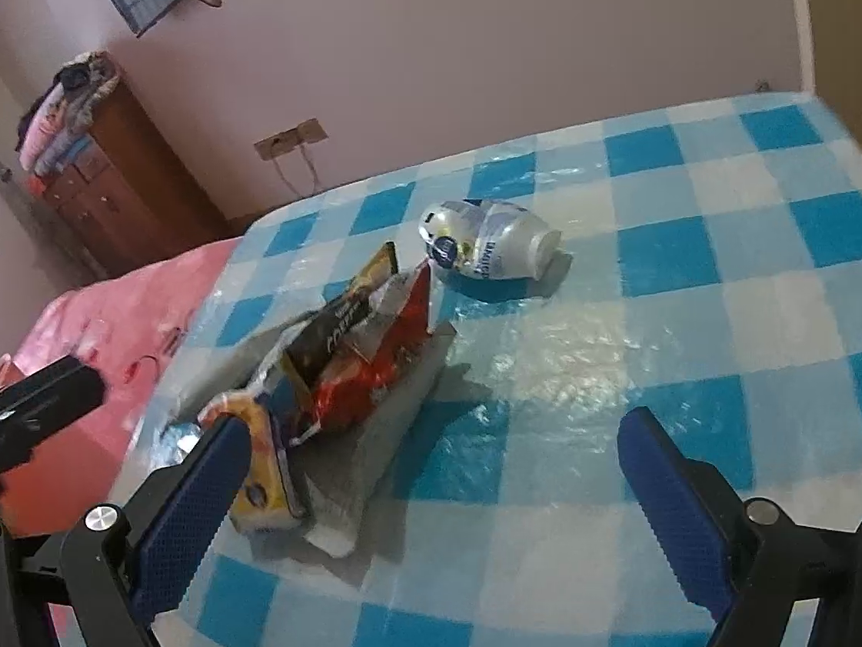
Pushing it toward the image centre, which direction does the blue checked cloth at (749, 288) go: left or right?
left
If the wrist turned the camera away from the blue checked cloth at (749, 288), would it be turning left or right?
left
